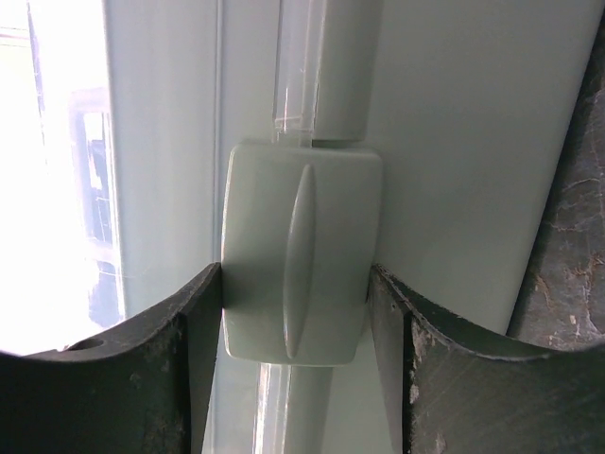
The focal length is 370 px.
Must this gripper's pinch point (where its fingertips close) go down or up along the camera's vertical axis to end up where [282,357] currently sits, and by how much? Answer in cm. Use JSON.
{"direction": "down", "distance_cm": 3.3}

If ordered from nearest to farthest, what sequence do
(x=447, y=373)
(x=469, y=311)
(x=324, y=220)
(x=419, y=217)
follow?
1. (x=447, y=373)
2. (x=324, y=220)
3. (x=419, y=217)
4. (x=469, y=311)

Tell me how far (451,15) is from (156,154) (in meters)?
0.13

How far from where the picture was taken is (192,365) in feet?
0.32

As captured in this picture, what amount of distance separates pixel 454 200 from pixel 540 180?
3.9 cm

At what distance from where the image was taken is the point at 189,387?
0.306 ft

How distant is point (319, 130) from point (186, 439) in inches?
4.11

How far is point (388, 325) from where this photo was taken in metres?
0.11

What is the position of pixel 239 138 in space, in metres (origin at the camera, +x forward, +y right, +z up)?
(0.148, -0.025, 0.036)

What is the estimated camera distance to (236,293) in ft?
0.45

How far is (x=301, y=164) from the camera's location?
12.4 cm

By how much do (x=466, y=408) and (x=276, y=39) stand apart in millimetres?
127

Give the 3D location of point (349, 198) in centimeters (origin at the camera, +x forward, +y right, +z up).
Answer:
(12.8, 1.7, 1.0)

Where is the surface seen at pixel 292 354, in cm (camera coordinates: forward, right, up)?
(14.2, -0.3, -4.8)

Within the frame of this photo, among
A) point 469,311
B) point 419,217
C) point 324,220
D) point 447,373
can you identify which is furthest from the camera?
point 469,311

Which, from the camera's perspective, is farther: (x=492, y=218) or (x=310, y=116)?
(x=492, y=218)

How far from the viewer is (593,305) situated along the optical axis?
14.0 cm

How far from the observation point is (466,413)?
6.2 centimetres

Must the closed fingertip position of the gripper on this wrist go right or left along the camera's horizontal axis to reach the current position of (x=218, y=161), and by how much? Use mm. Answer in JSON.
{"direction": "left", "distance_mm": 32}

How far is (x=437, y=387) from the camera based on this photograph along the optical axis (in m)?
0.07

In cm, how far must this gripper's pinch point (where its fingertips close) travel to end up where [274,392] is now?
6.4

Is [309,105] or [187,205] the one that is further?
[187,205]

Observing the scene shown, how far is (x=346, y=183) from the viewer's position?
126 mm

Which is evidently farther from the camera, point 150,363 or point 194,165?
point 194,165

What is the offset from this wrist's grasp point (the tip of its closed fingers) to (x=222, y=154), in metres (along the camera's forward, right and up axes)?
(0.004, -0.030, 0.048)

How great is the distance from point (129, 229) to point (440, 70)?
0.481 ft

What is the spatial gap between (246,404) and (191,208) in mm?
101
